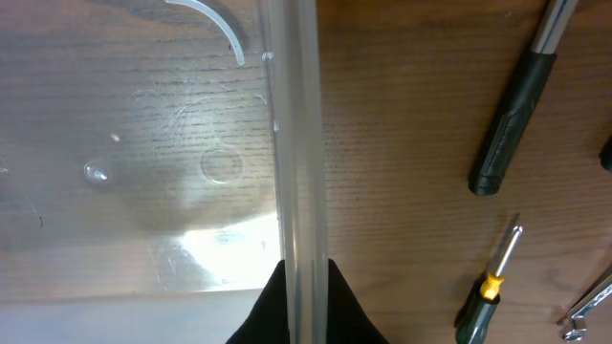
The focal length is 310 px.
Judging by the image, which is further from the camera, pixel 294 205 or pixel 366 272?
pixel 366 272

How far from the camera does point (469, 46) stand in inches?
5.53

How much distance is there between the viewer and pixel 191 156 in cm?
16.1

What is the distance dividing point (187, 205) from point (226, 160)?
0.132ft

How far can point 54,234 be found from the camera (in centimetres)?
18.6

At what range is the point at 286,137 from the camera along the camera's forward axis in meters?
0.16

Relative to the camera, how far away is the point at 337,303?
6.8cm

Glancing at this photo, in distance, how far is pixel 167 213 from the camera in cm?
18.2

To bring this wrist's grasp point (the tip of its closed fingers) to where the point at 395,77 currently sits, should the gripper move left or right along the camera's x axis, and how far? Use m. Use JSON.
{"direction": "right", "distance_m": 0.044}

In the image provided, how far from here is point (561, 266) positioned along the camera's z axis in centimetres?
24.4

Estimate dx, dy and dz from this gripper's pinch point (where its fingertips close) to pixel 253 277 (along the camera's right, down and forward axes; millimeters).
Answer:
(-35, 41, 126)

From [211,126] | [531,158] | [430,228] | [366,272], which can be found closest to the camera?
[211,126]

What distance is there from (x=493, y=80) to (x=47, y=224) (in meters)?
0.26

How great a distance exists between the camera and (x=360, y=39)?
5.36 inches

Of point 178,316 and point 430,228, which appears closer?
point 430,228

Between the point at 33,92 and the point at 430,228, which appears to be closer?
the point at 33,92

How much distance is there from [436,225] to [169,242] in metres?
0.17

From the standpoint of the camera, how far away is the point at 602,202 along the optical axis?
0.674ft

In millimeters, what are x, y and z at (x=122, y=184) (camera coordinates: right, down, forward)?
(-98, 8, 168)

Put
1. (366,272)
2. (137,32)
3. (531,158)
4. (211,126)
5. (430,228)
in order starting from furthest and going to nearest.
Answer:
(366,272), (430,228), (531,158), (211,126), (137,32)

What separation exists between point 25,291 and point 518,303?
1.284 ft

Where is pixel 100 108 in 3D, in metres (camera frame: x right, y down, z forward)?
(-0.095, -0.029, 0.144)

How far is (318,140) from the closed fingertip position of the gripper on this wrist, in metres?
0.08

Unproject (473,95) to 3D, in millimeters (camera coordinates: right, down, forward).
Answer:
(86, -38, 155)

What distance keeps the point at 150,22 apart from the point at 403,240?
191 millimetres

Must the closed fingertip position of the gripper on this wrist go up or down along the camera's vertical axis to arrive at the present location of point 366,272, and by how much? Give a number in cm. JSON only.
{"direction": "down", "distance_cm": 4.2}

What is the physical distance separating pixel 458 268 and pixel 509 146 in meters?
0.12
